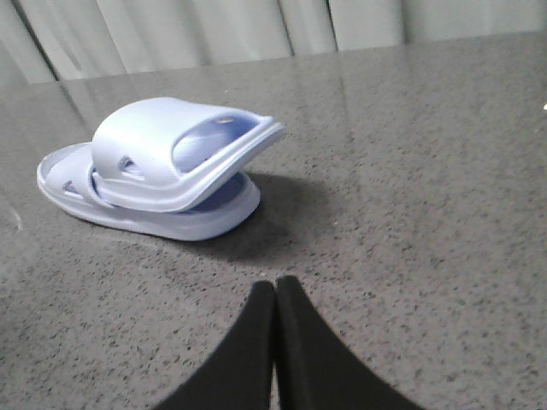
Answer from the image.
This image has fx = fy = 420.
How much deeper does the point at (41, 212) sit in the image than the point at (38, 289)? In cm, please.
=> 10.6 cm
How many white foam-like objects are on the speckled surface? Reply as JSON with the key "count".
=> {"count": 1}
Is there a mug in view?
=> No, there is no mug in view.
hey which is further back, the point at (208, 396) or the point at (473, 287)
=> the point at (473, 287)
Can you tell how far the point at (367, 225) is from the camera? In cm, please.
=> 28.4 cm
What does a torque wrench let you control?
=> How tightly a fastener is turned
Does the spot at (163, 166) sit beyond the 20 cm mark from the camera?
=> yes
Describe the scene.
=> A folded white slipper-like item rests on a speckled grey-brown surface, towards the left. Pale panels run along the back, and a dark pointed shape, likely part of the gripper, rises from the bottom edge.
